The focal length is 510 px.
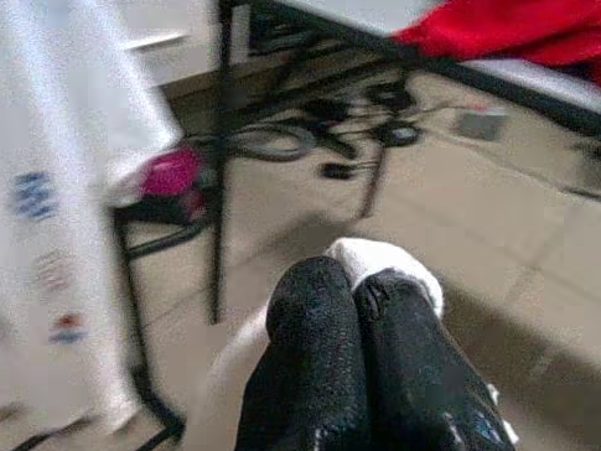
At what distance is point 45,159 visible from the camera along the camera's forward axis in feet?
1.42

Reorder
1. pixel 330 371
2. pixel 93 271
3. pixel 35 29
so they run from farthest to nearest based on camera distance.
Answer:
1. pixel 93 271
2. pixel 35 29
3. pixel 330 371

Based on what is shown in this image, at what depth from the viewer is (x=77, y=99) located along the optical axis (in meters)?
0.41

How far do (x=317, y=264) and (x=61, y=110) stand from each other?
15.45 inches

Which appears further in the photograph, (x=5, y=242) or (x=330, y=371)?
(x=5, y=242)

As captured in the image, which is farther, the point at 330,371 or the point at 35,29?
the point at 35,29

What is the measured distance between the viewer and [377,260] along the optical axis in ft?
0.30

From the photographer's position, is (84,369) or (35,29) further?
(84,369)

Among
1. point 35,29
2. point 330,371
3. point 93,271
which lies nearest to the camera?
point 330,371

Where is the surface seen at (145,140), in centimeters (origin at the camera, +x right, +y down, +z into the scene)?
(-13.5, -7.4, 44.2)

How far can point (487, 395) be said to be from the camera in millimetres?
62

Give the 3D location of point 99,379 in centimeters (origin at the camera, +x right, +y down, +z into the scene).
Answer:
(-24.1, 18.5, 59.8)

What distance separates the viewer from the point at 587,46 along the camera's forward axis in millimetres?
425

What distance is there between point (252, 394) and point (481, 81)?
0.44 m

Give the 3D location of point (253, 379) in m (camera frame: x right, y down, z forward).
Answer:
(-0.006, 0.021, 0.068)

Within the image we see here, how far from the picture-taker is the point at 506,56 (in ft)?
1.51

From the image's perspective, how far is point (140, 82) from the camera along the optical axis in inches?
16.30

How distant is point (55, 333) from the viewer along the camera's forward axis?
1.843 feet

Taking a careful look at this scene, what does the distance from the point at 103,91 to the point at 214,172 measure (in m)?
0.40

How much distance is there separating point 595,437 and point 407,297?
1.04m

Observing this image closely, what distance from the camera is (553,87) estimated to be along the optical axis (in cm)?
41.6

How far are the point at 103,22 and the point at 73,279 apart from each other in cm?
25.9
